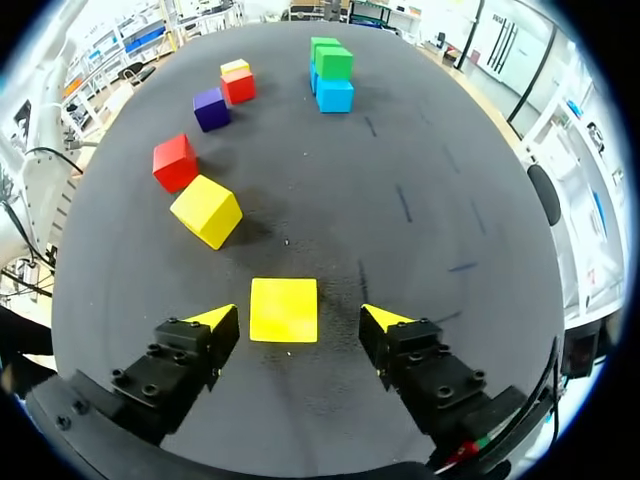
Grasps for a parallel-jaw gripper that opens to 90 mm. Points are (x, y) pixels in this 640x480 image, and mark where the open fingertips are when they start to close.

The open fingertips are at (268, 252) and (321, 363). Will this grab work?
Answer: Yes

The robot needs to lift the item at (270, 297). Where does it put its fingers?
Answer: [[239, 309], [333, 311]]

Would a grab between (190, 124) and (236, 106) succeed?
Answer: Yes

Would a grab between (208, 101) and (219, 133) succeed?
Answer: Yes

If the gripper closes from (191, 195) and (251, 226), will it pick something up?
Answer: Yes

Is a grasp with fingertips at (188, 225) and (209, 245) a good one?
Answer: No

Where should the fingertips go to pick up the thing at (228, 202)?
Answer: [[179, 267], [244, 175]]

